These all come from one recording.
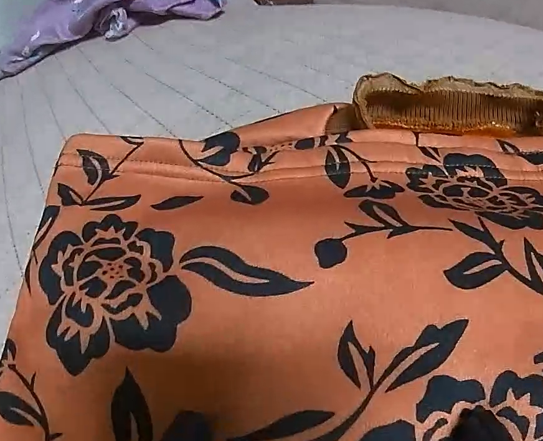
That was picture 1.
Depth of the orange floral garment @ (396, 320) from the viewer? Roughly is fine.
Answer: Approximately 110 millimeters
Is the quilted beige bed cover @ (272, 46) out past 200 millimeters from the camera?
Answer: Yes
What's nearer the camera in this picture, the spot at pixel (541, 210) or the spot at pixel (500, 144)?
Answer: The spot at pixel (541, 210)
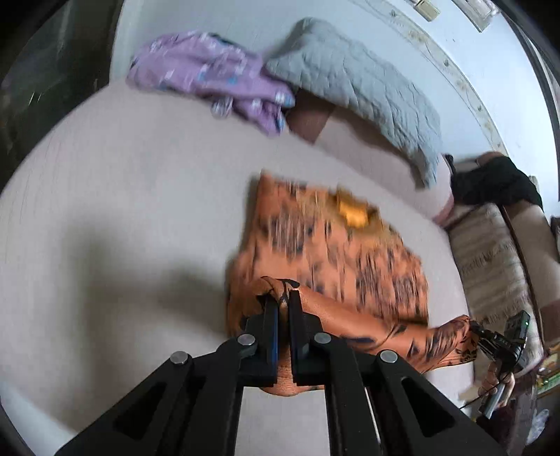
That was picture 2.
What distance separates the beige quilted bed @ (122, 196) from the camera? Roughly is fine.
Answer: Approximately 251 millimeters
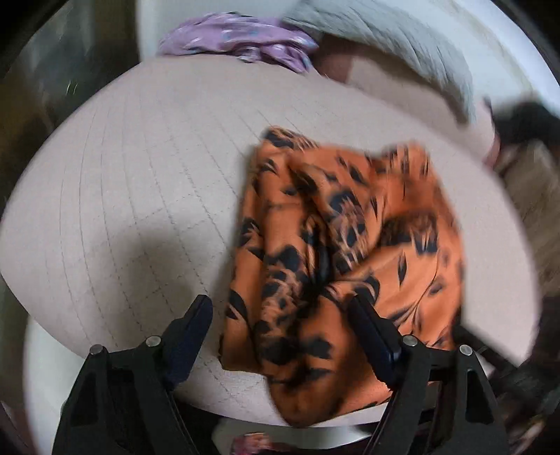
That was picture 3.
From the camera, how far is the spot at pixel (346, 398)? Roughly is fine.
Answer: Approximately 84 millimeters
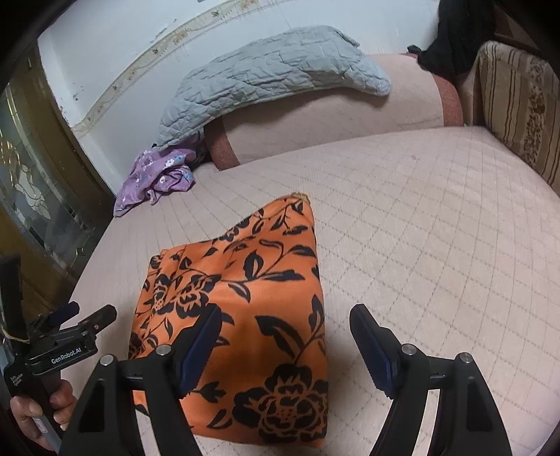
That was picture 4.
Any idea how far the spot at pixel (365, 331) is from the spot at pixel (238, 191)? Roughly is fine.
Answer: Approximately 416 millimeters
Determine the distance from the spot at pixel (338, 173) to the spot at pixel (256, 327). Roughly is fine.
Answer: Approximately 321 millimeters
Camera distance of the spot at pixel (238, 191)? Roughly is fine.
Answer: Approximately 449 millimeters
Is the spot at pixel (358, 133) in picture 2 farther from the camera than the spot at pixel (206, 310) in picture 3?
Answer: Yes
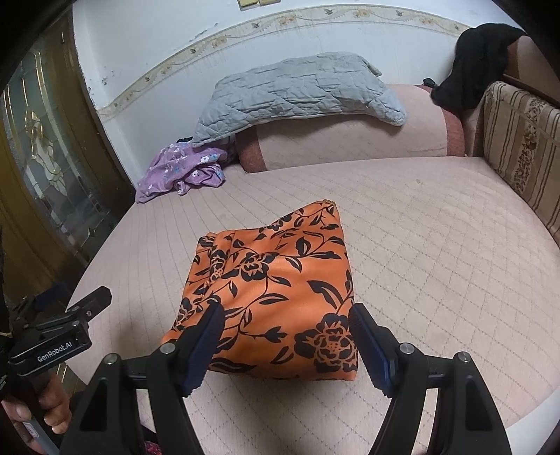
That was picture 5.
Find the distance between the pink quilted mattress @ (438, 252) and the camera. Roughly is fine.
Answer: Approximately 292 millimeters
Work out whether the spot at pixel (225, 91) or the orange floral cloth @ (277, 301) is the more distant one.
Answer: The spot at pixel (225, 91)
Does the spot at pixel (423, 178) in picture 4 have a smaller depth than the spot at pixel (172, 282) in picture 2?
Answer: No
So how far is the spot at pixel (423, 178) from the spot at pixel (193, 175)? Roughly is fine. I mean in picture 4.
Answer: Approximately 620 millimeters
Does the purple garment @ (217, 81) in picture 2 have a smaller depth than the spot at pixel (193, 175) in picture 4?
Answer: Yes
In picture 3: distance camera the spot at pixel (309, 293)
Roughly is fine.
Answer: Approximately 124 millimeters
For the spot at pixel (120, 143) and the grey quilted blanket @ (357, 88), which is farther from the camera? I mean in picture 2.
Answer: The grey quilted blanket @ (357, 88)
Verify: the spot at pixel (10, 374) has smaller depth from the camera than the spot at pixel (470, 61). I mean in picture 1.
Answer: Yes
